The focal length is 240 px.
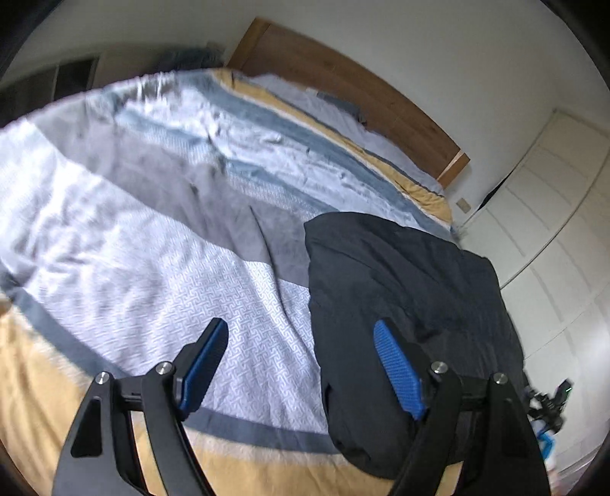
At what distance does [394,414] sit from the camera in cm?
12.9

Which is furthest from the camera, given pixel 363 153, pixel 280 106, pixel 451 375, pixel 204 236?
pixel 363 153

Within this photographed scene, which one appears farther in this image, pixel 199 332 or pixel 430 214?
pixel 430 214

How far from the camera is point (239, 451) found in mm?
144

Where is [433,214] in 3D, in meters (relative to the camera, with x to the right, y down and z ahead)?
(0.822, -0.262, 1.288)

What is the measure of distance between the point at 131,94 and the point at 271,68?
1.209 metres

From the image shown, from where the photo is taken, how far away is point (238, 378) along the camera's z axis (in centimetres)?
19.2

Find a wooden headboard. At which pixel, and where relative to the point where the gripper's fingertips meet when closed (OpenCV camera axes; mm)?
[343, 88], offset (282, -1170, 1143)

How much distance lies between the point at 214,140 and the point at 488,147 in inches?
81.69

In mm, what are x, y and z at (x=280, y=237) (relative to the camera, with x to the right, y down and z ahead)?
(-34, -29, 368)

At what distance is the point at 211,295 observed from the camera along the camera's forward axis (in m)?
0.236

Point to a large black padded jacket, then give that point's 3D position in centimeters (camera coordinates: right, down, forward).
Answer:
(412, 290), at (11.4, 3.5, 22.1)

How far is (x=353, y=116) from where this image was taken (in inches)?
51.08

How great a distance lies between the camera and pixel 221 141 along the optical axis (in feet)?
1.613

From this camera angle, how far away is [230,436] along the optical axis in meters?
0.150

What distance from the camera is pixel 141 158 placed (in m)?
0.299

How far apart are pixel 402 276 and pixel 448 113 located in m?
1.813

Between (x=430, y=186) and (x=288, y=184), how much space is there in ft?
4.107

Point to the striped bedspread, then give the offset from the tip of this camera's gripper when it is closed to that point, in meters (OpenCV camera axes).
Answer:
[160,244], offset (-0.165, -0.048, 0.107)

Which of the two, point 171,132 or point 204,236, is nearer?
point 204,236
